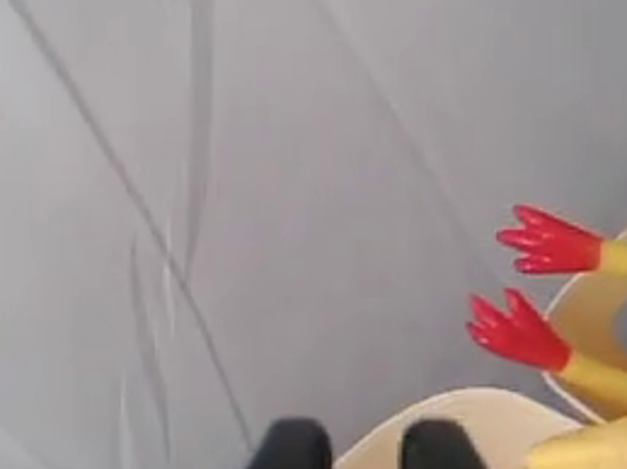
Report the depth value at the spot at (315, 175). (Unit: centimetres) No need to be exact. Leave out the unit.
62
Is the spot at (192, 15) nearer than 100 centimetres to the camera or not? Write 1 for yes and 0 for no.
1
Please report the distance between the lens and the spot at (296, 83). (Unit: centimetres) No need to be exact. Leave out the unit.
60
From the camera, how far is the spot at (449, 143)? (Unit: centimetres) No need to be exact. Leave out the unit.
64
